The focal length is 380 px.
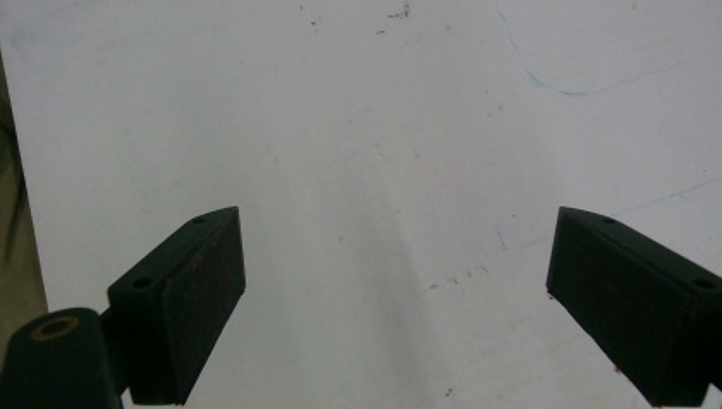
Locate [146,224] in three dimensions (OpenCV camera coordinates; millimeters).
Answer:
(-121, 11, 210)

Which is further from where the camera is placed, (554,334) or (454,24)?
(454,24)

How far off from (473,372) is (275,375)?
10.4 cm

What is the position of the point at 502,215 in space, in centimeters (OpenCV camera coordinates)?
(8.0, 0.6, 21.0)

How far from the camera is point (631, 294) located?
0.073 m

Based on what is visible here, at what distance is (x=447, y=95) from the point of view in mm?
221

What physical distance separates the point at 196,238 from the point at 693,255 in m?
0.254

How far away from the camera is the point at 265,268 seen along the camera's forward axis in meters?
0.206

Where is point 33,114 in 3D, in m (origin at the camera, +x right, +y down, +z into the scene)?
(-0.195, -0.054, 0.221)

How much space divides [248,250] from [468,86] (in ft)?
0.522

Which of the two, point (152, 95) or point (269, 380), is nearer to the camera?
point (269, 380)

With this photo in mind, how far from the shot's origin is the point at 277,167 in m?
0.215

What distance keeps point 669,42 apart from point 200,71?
0.285 meters

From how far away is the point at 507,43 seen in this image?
226 mm

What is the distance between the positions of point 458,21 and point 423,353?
19.6 cm

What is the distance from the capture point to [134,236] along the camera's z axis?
20.9 cm

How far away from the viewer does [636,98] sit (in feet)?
0.724

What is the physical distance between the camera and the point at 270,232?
20.9 cm

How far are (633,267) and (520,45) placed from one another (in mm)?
193

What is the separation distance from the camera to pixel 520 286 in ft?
0.668
